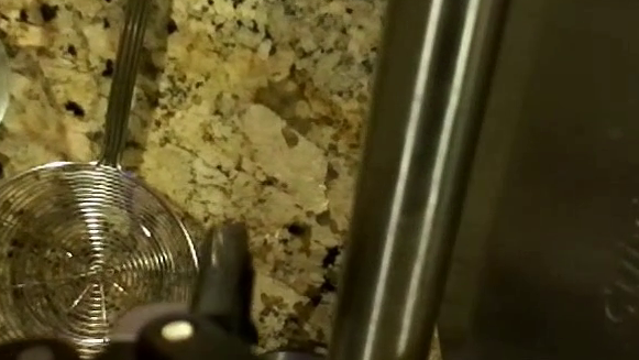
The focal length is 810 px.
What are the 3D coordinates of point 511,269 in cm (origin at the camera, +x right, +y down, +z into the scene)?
(6.5, 3.0, 27.4)

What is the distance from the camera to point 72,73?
443mm

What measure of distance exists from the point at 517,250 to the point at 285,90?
0.666ft

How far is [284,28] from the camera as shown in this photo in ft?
1.400

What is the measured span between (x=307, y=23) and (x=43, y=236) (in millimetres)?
205

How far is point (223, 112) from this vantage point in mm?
447

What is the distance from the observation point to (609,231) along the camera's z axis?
0.240m

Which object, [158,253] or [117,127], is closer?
[117,127]

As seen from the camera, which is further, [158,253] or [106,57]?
[158,253]

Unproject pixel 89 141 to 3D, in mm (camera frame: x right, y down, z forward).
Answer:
(-131, -22, 460)

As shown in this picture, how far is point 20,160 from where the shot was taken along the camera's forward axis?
46.6 cm

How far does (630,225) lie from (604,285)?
0.85 inches

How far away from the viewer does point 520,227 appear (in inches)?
10.57

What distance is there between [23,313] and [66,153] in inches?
4.49

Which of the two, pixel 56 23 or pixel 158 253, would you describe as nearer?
pixel 56 23

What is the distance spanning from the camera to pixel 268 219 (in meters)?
0.471

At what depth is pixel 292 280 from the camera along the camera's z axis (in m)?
0.486

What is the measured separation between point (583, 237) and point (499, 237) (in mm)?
35

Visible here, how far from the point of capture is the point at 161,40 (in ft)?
1.421

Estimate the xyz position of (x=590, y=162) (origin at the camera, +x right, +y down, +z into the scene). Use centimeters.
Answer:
(8.1, -0.5, 24.3)

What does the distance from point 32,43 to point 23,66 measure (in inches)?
0.60
